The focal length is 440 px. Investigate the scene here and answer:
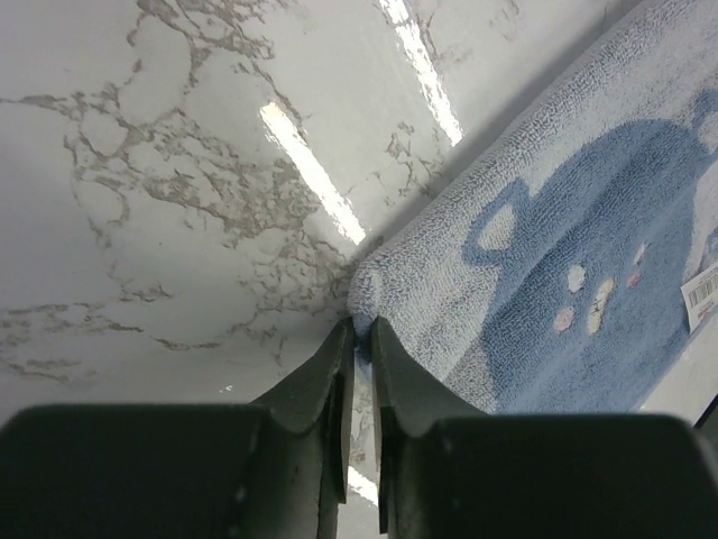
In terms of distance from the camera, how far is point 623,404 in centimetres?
27.4

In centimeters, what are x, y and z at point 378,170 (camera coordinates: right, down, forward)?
(0.4, -3.2, 14.2)

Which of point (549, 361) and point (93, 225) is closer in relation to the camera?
point (93, 225)

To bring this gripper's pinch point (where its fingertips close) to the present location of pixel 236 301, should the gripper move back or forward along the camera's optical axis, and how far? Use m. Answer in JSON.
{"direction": "back", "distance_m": 0.020}

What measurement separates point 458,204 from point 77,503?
0.140 metres

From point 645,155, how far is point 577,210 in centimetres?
5.0

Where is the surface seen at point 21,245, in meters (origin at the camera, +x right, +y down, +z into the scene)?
(-0.078, -0.006, 0.099)

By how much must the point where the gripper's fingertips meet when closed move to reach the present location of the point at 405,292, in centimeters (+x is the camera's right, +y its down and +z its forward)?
(1.5, -1.1, 0.2)

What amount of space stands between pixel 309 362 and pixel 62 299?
63 millimetres

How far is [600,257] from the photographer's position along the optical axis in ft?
0.678

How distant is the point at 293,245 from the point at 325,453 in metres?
0.073

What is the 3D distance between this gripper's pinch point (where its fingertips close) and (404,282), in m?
0.021

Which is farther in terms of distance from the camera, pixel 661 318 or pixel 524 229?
pixel 661 318

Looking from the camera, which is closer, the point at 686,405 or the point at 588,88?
the point at 588,88

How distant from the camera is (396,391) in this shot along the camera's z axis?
0.084 m

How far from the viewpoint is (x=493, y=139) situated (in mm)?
163

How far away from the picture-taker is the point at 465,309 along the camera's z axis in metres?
0.170

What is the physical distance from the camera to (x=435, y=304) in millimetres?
161

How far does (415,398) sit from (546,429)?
1.92 inches

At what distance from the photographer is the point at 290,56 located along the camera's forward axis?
0.117m

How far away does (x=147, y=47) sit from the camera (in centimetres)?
10.0

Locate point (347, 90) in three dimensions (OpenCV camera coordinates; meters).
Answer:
(-0.005, -0.053, 0.128)

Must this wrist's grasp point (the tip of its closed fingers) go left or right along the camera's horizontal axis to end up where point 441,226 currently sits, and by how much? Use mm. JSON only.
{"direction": "right", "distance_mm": 28}

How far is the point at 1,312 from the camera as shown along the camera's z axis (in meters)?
0.100

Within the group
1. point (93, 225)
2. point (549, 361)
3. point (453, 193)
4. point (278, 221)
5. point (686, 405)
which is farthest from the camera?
point (686, 405)

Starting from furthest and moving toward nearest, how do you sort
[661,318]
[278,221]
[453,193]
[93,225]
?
[661,318]
[453,193]
[278,221]
[93,225]
